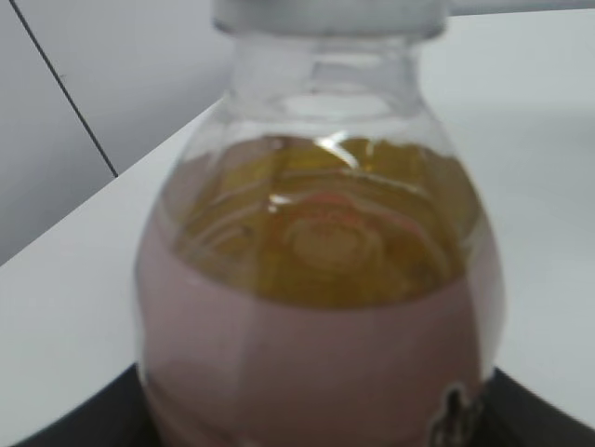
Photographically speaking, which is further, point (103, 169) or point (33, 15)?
point (103, 169)

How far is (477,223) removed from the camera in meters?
0.32

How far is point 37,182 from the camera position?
0.49m

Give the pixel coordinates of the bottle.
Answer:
[316, 308]

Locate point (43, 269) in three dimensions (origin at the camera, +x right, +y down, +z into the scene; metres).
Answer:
(-0.219, 0.053, 0.398)

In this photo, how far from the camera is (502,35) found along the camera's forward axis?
52.7cm

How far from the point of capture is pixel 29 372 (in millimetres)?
305

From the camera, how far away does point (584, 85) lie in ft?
1.32

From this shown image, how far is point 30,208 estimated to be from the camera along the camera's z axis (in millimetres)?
492

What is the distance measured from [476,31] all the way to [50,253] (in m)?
0.53

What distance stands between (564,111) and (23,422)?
450 mm

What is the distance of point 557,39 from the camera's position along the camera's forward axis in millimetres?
485

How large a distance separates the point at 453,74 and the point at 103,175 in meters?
0.41

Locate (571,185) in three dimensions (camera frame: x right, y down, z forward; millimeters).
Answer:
(186, -15, 313)

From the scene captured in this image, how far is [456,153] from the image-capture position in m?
0.38

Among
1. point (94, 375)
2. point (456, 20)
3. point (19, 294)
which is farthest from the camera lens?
point (456, 20)

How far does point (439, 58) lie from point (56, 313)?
46.0 centimetres

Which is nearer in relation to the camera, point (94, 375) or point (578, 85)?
point (94, 375)
